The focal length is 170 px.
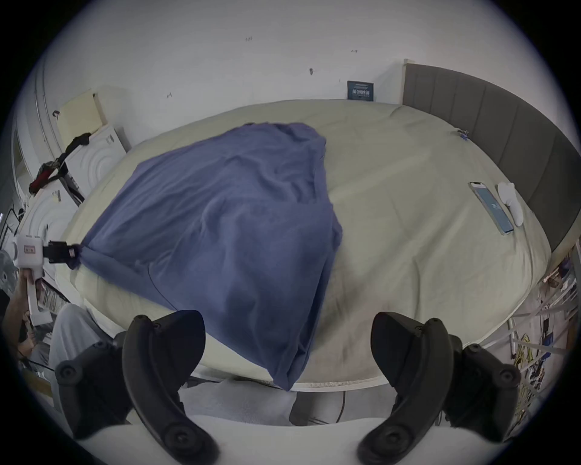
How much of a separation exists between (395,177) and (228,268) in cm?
28.6

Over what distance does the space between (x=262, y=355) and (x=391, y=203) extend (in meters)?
0.24

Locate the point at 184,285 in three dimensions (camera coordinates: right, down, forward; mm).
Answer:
(-118, 59, 163)

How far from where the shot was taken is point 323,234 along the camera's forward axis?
0.588ft

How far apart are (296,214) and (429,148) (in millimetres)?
402

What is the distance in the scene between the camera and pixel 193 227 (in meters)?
0.21

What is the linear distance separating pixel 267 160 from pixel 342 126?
265 millimetres

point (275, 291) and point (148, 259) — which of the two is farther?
point (148, 259)

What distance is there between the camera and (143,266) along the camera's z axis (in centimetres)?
18.1

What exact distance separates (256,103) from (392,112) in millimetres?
806

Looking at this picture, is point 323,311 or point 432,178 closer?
point 323,311

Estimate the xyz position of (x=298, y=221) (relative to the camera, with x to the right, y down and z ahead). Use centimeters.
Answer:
(0.9, -1.3, 19.3)

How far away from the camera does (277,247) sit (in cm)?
17.6

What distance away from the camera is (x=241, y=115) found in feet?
2.08

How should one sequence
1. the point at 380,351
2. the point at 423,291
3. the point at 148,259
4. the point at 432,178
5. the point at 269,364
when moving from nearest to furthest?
the point at 380,351
the point at 269,364
the point at 423,291
the point at 148,259
the point at 432,178

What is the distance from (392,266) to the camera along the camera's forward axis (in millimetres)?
157

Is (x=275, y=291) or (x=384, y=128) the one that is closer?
(x=275, y=291)

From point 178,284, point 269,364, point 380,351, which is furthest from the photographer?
point 178,284

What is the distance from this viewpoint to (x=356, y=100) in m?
0.73

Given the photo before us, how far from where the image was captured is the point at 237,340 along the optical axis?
128 mm

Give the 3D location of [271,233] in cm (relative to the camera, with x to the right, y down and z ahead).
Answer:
(-2.0, 0.0, 18.7)

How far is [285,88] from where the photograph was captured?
0.81m

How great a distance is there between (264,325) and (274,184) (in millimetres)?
185
